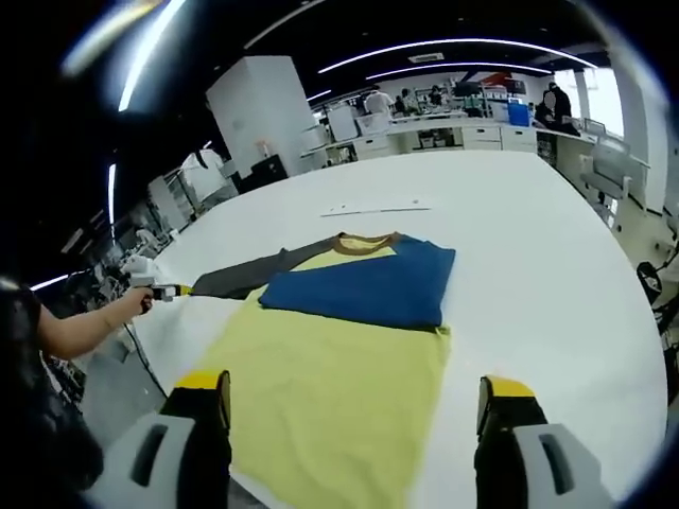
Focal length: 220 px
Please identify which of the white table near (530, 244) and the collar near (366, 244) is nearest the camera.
the white table

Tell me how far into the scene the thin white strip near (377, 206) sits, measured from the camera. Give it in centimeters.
53.9 cm

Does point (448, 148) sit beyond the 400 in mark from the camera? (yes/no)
no

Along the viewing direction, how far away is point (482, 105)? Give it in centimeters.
351.3 cm

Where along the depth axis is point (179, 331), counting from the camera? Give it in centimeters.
39.4 cm

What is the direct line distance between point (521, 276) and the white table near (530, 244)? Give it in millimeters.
87 mm

